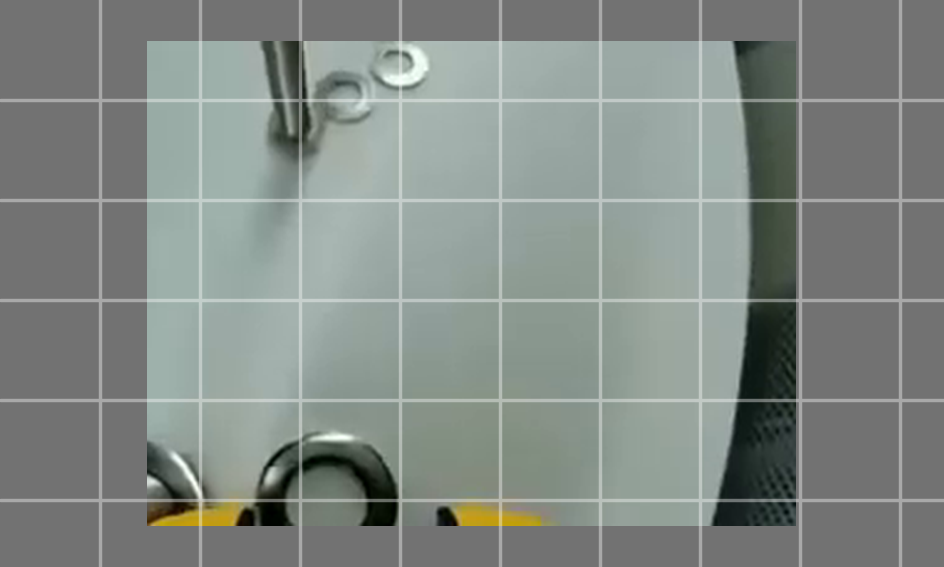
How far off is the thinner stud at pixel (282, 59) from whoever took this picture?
10.8 centimeters

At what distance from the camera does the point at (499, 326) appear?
15.2 centimeters

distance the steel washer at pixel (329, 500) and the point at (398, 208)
8.6 centimeters

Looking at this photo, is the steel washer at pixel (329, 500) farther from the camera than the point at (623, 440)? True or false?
False

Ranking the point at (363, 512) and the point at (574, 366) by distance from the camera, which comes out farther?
The point at (574, 366)

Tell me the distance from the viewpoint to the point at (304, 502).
12.7 centimeters

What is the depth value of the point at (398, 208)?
15.4 centimeters

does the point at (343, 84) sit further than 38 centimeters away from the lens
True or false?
False

